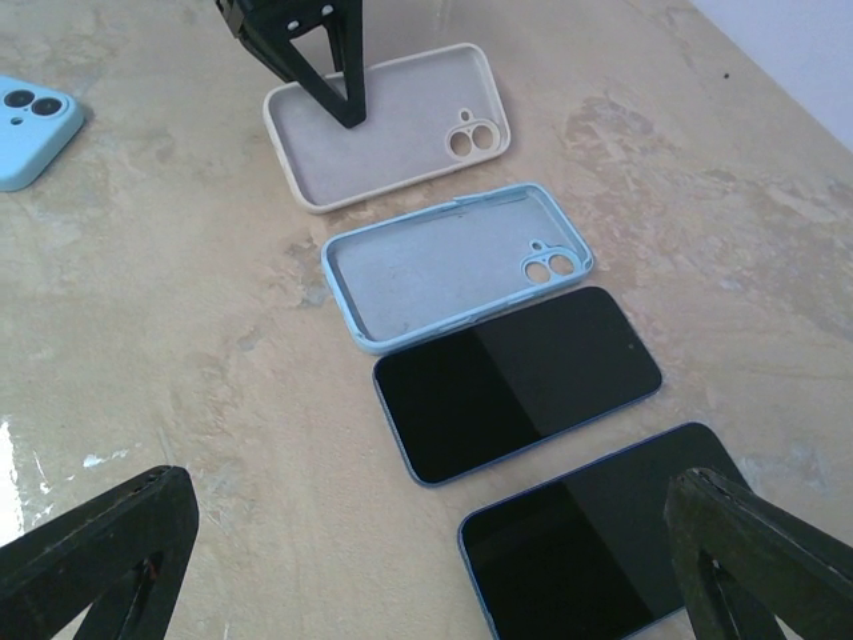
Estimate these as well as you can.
[request] Camera directions only: what left/right, up/down and forward/back move takes the light blue case at (416, 276) to the bare black phone at (472, 396)?
[reply] 2.9 centimeters right, then 6.3 centimeters down, then 3.5 centimeters back
[request] Which direction on screen, down or up, brings the white case at (433, 100) to the bare black phone?
[reply] Down
